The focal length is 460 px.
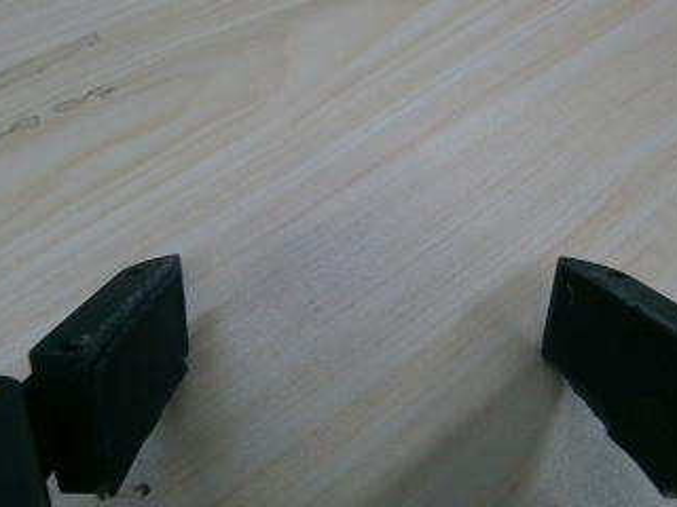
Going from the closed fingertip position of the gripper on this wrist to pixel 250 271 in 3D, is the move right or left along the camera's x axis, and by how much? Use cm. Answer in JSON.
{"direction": "left", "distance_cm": 2.8}

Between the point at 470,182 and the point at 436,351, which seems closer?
the point at 436,351

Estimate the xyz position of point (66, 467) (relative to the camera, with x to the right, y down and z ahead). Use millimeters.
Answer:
(-38, 30, 62)

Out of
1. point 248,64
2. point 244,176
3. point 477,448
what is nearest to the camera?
point 477,448

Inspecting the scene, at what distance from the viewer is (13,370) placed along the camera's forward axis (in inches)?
4.00

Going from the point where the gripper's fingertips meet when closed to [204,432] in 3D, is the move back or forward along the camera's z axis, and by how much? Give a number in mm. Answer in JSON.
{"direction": "back", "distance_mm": 17}

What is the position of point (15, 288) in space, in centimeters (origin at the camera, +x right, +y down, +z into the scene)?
(-8.0, 0.9, 11.1)

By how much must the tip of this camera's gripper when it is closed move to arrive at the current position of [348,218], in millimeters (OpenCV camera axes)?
(-4, -17, 8)

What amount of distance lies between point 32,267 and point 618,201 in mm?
155

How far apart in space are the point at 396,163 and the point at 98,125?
0.090 m

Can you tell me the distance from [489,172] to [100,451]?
113 millimetres

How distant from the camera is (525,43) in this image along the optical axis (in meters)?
0.155

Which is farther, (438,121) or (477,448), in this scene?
(438,121)

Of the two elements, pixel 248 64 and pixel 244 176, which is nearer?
pixel 244 176

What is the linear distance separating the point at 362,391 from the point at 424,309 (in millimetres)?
25

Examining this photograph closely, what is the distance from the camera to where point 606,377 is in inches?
3.05

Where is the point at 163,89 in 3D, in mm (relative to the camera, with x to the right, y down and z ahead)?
(-55, -52, 142)

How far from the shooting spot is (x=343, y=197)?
0.410ft

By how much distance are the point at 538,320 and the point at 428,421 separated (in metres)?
0.036

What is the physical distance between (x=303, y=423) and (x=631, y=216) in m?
0.101

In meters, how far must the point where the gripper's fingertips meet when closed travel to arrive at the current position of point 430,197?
0.032

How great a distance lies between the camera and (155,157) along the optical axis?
0.130 m

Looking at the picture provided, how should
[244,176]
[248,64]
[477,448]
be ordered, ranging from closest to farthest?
1. [477,448]
2. [244,176]
3. [248,64]

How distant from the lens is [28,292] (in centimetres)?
11.0

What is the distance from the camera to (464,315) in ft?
0.361

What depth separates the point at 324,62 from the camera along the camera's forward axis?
0.149 m

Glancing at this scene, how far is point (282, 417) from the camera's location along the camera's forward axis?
3.88 inches
